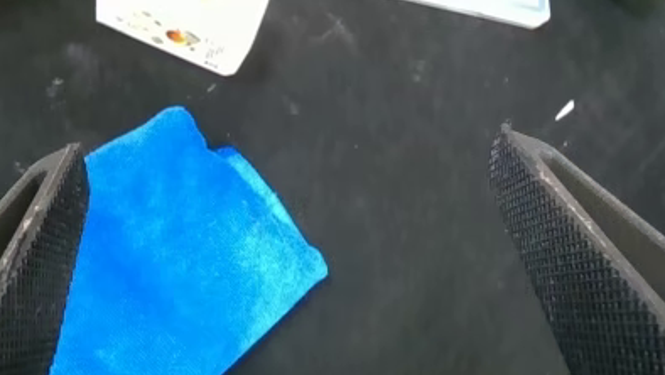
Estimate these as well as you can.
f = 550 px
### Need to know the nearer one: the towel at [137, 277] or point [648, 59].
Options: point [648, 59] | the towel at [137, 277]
the towel at [137, 277]

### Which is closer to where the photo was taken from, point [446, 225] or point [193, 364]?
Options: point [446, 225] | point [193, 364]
point [193, 364]

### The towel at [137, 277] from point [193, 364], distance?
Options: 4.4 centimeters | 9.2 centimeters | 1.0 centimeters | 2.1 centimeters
4.4 centimeters

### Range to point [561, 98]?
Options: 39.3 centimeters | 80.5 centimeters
39.3 centimeters

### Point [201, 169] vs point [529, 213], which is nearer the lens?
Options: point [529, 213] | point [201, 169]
point [529, 213]

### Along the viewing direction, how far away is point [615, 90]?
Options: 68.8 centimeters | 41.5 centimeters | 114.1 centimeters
41.5 centimeters

